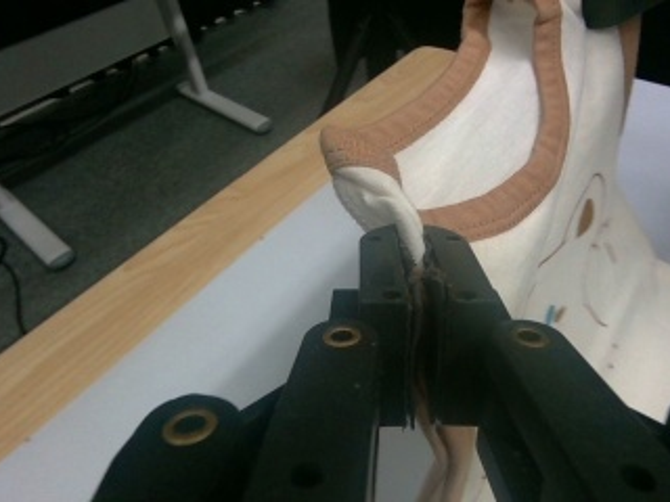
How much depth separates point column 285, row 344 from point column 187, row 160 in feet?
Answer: 4.1
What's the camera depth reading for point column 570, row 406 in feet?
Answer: 0.2
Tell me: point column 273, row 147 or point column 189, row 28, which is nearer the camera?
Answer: point column 273, row 147
